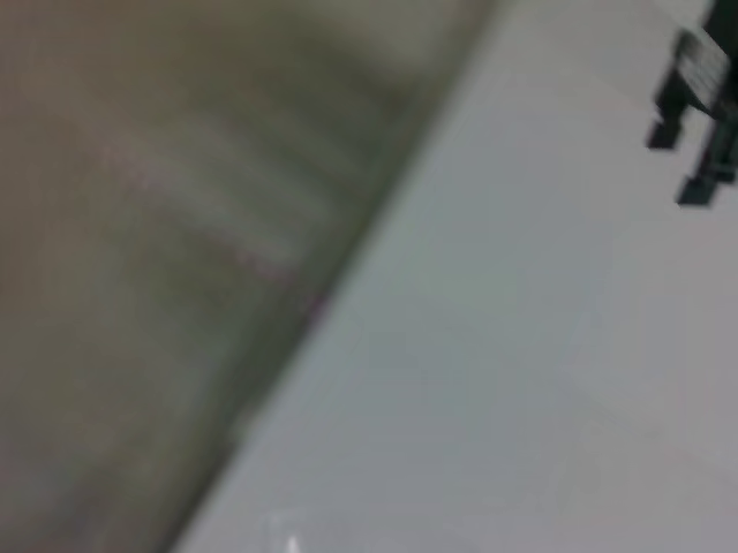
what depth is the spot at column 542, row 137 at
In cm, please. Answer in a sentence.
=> The distance from the camera to the spot at column 542, row 137 is 45.3cm.
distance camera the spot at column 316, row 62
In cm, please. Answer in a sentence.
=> The spot at column 316, row 62 sits 43.9cm from the camera.
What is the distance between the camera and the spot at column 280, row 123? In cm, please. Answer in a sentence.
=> The spot at column 280, row 123 lies at roughly 43.3cm from the camera.
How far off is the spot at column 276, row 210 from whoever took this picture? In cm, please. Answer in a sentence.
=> The depth of the spot at column 276, row 210 is 42.9cm.
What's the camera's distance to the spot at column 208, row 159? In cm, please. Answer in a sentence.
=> From the lens, the spot at column 208, row 159 is about 42.6cm away.
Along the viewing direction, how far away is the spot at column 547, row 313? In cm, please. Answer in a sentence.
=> Along the camera's viewing axis, the spot at column 547, row 313 is 44.1cm out.
